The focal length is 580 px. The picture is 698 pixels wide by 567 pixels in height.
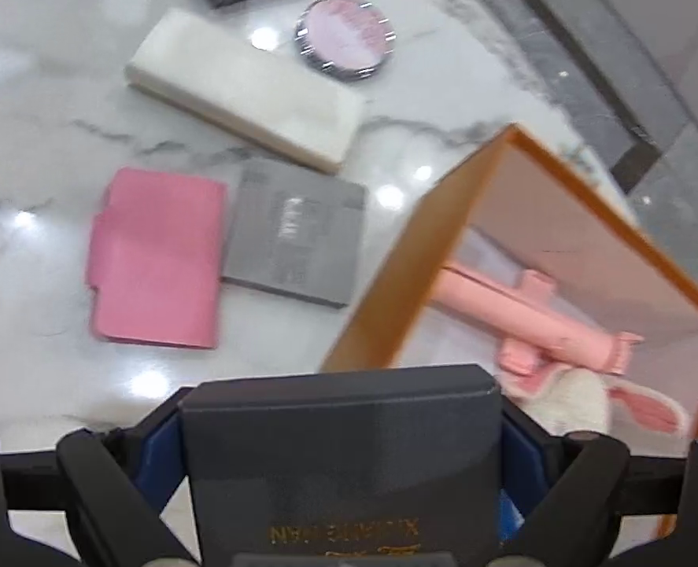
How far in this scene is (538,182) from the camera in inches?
12.87

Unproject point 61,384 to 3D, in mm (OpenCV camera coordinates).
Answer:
(-167, 59, 314)

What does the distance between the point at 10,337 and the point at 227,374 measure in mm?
135

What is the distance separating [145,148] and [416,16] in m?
0.247

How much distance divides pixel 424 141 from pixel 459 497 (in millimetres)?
348

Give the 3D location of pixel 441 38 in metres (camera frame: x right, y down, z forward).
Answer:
(0.076, -0.202, 0.456)

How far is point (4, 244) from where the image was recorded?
31.9 cm

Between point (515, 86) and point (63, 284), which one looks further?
point (515, 86)

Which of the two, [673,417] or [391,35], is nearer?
[673,417]

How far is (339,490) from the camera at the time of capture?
0.366 feet

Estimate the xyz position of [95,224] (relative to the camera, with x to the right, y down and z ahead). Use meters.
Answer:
(-0.148, -0.034, 0.325)

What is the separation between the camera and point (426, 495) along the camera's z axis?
11.2cm

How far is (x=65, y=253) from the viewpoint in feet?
1.083

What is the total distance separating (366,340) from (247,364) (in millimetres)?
82

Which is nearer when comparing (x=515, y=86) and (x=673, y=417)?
(x=673, y=417)

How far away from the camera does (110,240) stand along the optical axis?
324 millimetres

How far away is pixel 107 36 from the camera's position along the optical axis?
0.365 m

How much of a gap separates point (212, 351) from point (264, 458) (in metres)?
0.242

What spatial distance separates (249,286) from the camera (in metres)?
0.358

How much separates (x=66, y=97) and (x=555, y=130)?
0.387m

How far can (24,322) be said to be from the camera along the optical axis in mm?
314
